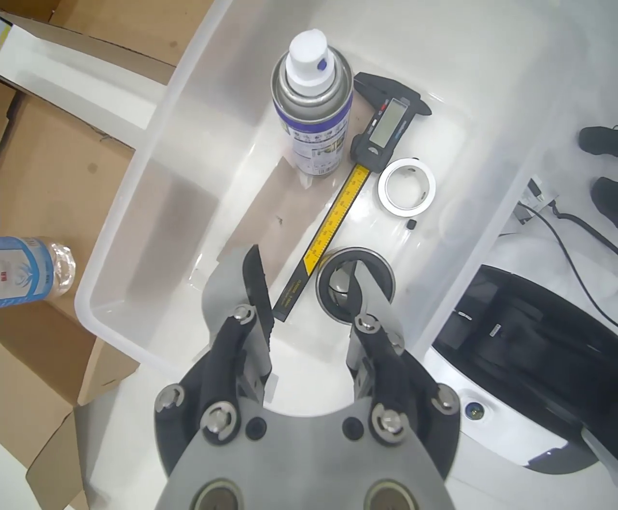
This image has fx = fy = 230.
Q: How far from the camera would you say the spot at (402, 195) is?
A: The depth is 20.5 cm.
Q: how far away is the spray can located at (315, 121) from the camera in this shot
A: I'd estimate 12.0 cm.
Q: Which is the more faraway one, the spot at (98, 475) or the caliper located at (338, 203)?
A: The spot at (98, 475) is further.
